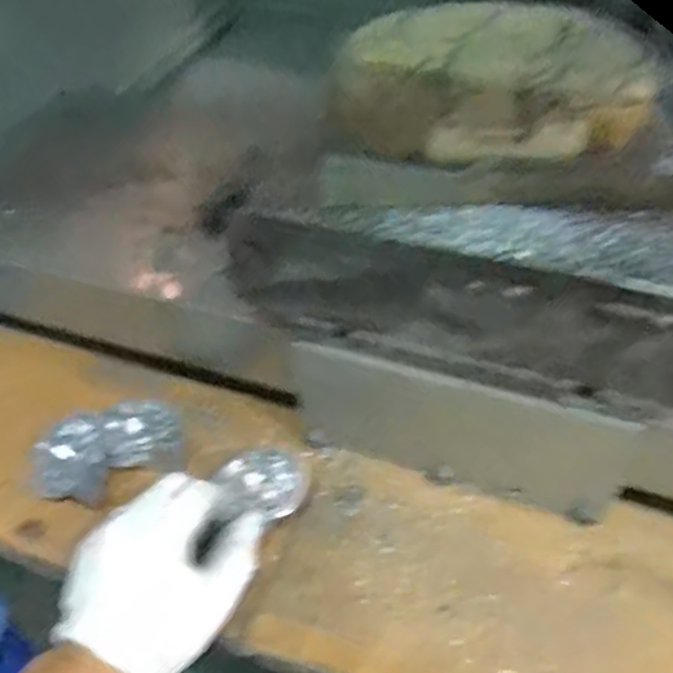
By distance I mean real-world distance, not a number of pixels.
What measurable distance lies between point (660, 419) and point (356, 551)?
7.65 inches

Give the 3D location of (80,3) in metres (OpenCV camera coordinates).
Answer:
(-0.315, -0.411, 0.895)

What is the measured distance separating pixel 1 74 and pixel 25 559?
61.5 centimetres

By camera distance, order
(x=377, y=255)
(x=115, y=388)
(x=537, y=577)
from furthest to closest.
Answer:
(x=115, y=388) → (x=537, y=577) → (x=377, y=255)

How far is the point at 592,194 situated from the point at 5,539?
1.362ft

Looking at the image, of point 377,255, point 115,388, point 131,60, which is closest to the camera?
point 377,255

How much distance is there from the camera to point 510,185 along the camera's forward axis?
1.273 feet

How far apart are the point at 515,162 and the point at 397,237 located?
7.4cm

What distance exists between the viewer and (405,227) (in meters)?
0.38

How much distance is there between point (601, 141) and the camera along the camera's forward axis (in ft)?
1.25

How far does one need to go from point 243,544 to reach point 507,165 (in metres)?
0.26

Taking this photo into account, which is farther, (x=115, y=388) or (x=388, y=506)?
(x=115, y=388)

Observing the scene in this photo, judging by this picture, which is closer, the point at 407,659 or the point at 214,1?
the point at 407,659

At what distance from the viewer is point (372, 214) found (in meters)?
0.39

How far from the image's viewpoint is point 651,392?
388 mm

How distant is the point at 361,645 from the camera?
0.40 metres

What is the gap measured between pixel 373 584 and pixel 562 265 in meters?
0.22

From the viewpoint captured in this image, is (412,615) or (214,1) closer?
(412,615)

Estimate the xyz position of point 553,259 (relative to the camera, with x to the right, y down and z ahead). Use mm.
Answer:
(106, -38, 358)

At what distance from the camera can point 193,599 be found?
1.305 ft

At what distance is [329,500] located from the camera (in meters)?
0.49

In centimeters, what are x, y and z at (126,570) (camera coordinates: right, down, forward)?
(-11.8, 13.1, 40.5)

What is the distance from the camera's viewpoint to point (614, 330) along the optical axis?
14.47 inches
